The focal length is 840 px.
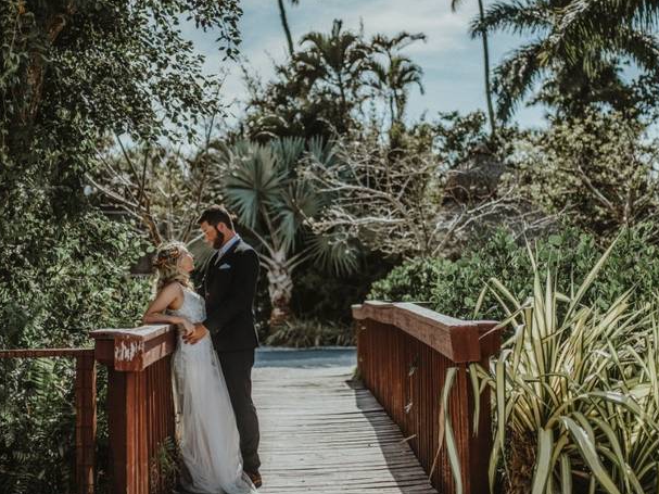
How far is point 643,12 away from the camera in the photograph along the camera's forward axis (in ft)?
47.5

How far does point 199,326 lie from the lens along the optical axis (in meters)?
5.59

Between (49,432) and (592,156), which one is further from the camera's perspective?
(592,156)

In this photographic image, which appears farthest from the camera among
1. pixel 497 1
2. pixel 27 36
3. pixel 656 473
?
pixel 497 1

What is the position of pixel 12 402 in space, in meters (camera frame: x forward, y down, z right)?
(5.22, 0.96, -1.96)

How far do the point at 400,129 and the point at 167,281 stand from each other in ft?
49.2

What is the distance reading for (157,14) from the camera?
751cm

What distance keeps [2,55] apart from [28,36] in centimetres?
20

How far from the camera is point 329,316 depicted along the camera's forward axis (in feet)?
74.4

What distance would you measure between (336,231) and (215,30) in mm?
12550

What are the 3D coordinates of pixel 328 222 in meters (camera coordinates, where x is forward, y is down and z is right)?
(18.67, -0.56, -0.02)

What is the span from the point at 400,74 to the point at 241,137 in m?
6.40

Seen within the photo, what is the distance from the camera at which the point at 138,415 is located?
4.68 meters

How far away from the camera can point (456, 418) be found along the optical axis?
465cm

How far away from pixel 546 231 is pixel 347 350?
5.78 m

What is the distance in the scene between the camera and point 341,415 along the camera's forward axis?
867 cm

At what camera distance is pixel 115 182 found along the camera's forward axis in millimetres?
16430

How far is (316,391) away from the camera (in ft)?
35.3

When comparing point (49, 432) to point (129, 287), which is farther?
point (129, 287)

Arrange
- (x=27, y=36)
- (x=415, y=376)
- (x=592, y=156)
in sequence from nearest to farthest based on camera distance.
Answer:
(x=27, y=36)
(x=415, y=376)
(x=592, y=156)

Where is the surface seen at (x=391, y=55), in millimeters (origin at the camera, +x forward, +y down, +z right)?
(26001, -5991, 1941)

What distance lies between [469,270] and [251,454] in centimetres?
269
